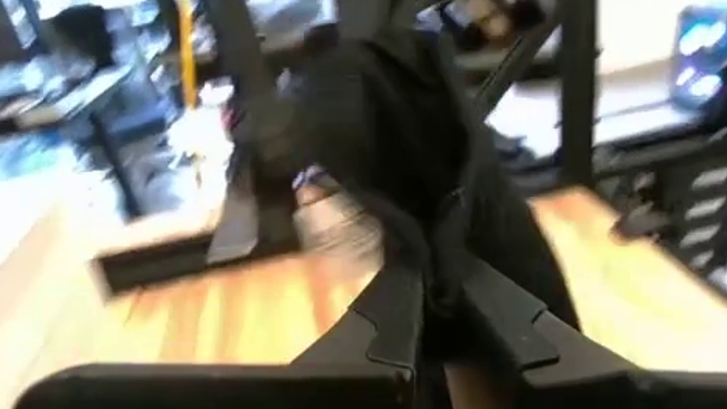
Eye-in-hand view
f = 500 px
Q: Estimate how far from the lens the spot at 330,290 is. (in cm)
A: 55.6
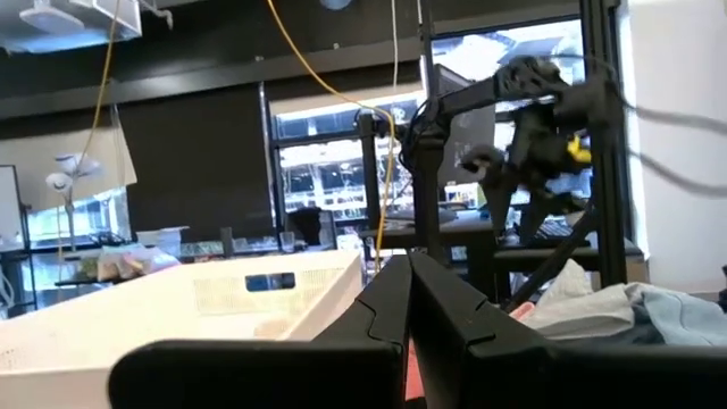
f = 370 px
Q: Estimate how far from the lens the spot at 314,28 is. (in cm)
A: 313.8
